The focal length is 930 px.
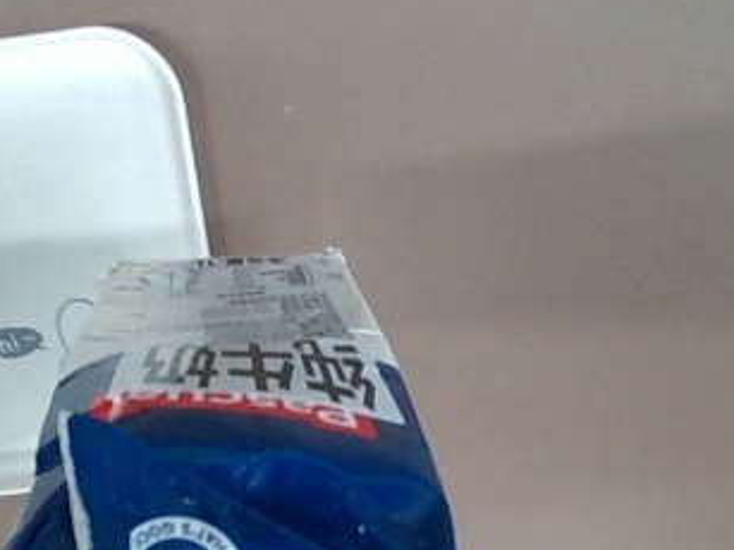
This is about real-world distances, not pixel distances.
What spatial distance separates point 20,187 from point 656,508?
1.214 feet

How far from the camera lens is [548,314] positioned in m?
0.462

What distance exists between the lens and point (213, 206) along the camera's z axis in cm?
43.0

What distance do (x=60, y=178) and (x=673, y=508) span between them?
36.4cm

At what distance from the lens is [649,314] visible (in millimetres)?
466

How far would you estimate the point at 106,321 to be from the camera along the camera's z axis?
8.75 inches

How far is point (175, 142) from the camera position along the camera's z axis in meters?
0.413

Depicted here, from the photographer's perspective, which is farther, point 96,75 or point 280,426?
point 96,75

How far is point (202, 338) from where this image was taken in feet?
0.644

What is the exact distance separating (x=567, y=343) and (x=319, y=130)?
16.3cm

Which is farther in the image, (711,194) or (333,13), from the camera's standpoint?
(711,194)

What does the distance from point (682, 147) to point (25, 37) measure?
0.965 ft

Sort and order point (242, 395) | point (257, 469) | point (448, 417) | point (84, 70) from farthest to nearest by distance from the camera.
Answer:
point (448, 417) → point (84, 70) → point (242, 395) → point (257, 469)

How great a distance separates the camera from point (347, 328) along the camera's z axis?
8.46 inches

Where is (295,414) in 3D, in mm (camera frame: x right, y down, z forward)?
(-12, 22, 147)

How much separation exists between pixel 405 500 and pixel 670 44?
1.117 feet

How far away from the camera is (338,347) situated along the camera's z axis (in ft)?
0.640

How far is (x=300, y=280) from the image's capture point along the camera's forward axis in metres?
0.261

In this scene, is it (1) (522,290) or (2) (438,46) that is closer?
(2) (438,46)

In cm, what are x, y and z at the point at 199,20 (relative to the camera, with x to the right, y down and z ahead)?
(-7.2, -10.7, 40.2)

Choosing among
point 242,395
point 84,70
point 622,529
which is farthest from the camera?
point 622,529

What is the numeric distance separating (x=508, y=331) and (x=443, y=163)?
9.1 centimetres

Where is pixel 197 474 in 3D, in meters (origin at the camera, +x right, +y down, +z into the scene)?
(-0.024, 0.028, 0.126)
